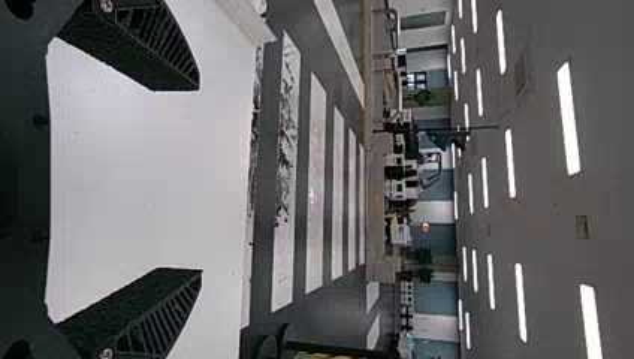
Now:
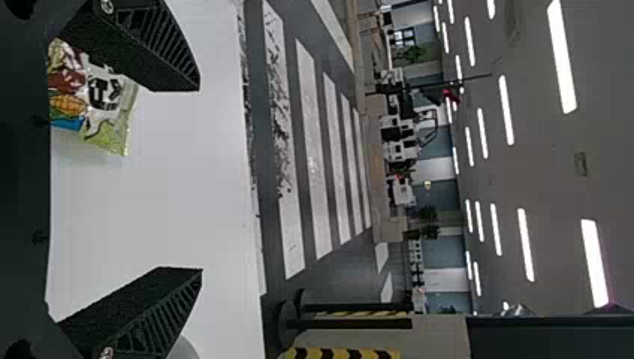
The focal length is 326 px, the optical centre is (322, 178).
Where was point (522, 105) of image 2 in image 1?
[526, 160]
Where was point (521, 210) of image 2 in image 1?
[518, 265]
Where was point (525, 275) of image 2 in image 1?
[519, 335]
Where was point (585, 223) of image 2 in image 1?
[584, 289]
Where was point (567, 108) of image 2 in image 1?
[571, 170]
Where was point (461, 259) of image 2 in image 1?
[453, 307]
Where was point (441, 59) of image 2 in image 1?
[450, 105]
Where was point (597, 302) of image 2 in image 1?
out of view
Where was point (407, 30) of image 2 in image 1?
[419, 74]
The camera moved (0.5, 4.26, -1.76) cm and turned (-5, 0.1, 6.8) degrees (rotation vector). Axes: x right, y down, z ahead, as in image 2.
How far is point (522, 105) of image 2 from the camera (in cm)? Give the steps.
Match in image 1: (526, 160)
Lens distortion: small
Without the rotation = (526, 160) rotated by (5, -0.1, -6.8) degrees = (522, 107)
Shift in y = 107 - 105 = 2 px, too small to triangulate
Depth ≈ 500.5 cm
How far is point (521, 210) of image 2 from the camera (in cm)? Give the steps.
Match in image 1: (518, 265)
Lens distortion: small
Without the rotation = (518, 265) rotated by (5, -0.1, -6.8) degrees = (521, 212)
Shift in y = 212 - 210 = 2 px, too small to triangulate
Depth ≈ 564.2 cm
